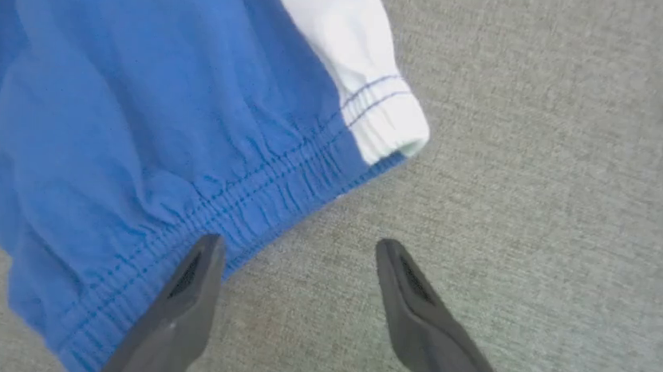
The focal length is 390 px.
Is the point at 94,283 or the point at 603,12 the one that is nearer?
the point at 94,283

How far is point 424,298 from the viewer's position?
8.5cm

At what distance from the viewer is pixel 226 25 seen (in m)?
0.114

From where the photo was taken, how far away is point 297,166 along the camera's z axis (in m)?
0.116

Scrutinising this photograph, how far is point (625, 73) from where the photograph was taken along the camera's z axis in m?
0.132

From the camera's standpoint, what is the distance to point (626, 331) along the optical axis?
0.118 meters

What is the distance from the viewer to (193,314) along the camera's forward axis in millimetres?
79

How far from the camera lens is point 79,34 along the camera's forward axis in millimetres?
115

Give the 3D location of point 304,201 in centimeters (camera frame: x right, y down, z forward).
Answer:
(-0.8, 0.5, 11.7)

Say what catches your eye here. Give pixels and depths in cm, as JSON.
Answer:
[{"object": "garment", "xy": [133, 101], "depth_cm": 11.3}]

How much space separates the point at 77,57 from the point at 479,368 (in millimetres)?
130

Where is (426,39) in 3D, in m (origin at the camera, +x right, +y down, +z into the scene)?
(0.030, -0.047, 0.134)

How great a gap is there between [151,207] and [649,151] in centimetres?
14.7

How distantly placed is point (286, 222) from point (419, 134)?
45mm

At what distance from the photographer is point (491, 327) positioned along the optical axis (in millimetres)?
119

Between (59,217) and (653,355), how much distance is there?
171 mm
